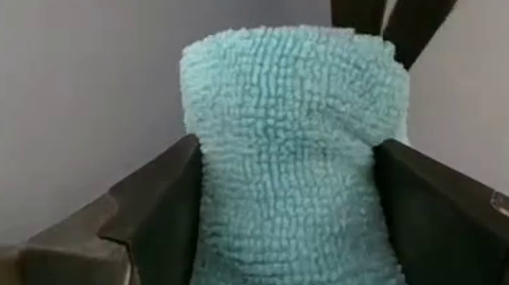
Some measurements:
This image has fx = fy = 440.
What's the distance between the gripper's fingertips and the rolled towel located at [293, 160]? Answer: 20 millimetres
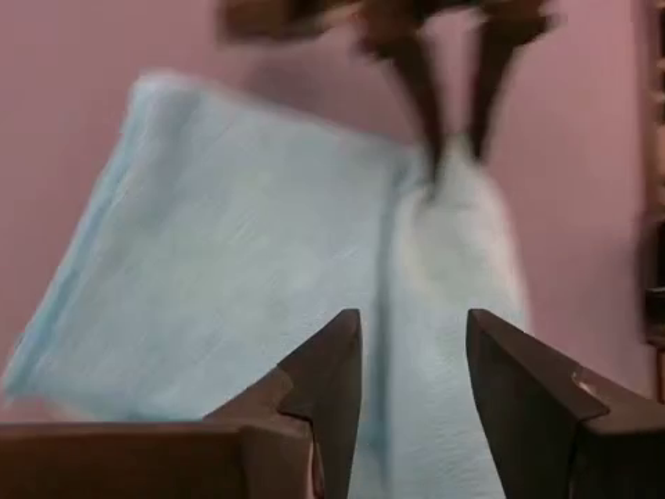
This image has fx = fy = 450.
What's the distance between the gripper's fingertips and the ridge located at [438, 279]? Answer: 100 millimetres
